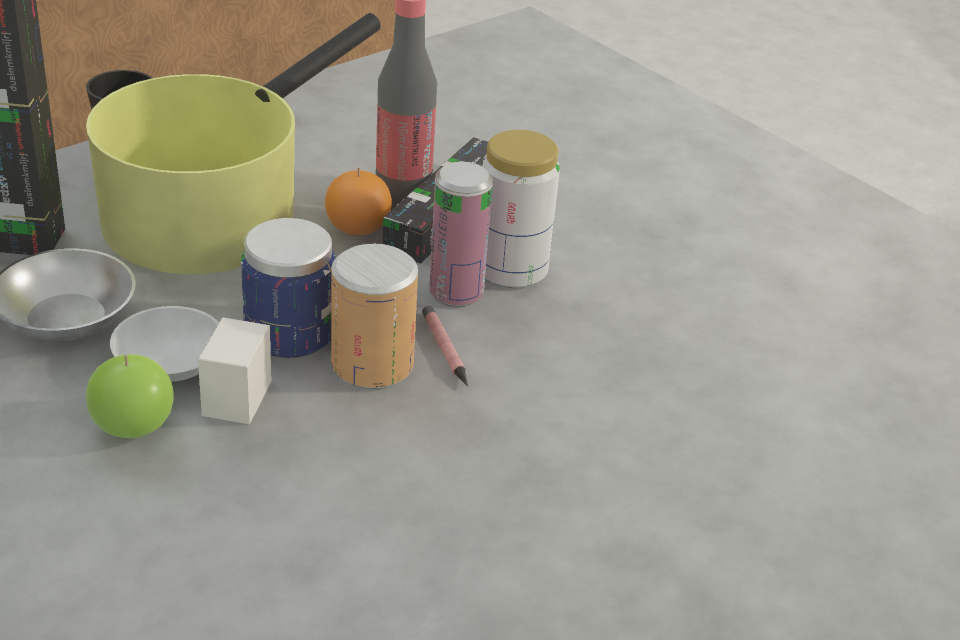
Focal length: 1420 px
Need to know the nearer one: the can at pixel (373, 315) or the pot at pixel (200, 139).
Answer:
the can
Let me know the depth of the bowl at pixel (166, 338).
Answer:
1.28 meters
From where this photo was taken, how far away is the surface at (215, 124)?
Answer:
1.49 meters
